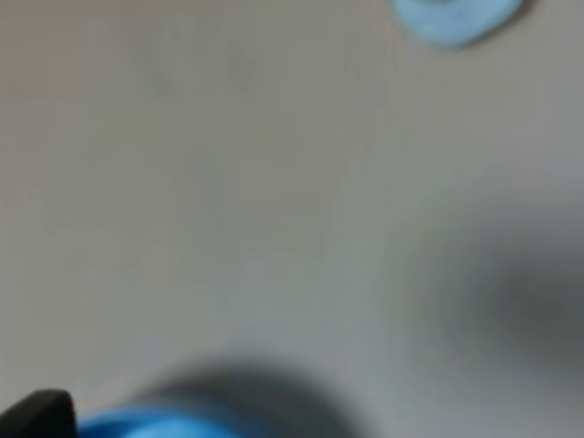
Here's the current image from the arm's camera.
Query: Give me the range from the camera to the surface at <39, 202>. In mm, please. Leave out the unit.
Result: 323
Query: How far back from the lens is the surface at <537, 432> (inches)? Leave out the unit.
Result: 11.9
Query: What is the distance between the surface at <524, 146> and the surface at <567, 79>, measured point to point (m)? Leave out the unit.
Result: 0.030
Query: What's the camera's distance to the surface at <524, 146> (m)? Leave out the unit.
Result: 0.305
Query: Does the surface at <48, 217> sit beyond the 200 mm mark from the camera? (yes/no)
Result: Yes.
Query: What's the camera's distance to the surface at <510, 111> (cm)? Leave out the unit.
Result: 30.6
